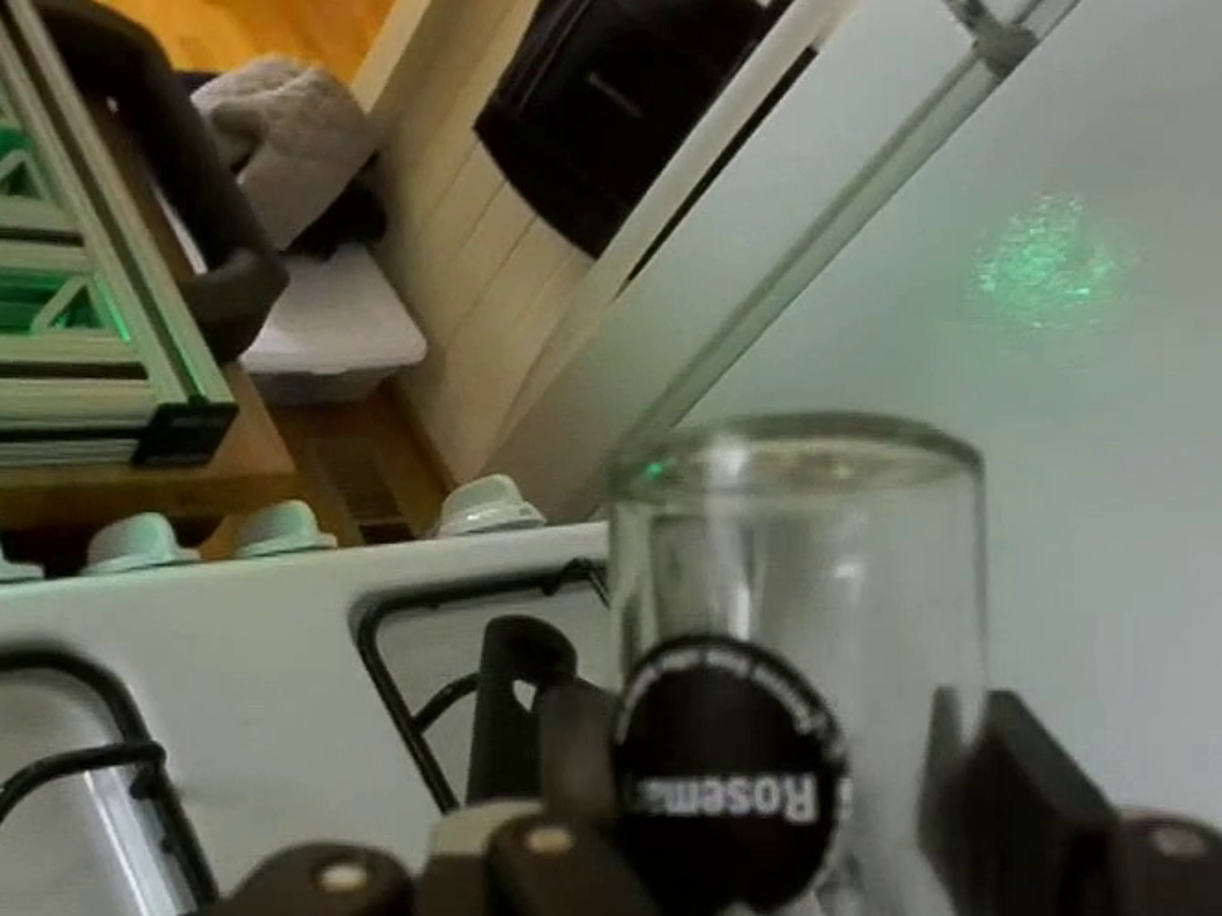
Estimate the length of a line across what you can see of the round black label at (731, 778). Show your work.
Actual size ≈ 2.9 cm
Edges: (719, 639), (743, 901)
Size in the image = √((743 − 719)² + (901 − 639)²) = 263 px
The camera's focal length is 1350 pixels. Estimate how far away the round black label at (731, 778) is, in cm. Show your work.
Distance = focal length × actual size ÷ size in the image = 1350 × 2.9 ÷ 263 = 14.9 cm
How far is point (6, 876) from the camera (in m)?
0.408
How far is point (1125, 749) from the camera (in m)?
0.647
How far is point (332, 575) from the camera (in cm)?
53.7
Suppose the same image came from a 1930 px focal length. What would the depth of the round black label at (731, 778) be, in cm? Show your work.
Distance = focal length × actual size ÷ size in the image = 1930 × 2.9 ÷ 263 = 21.3 cm
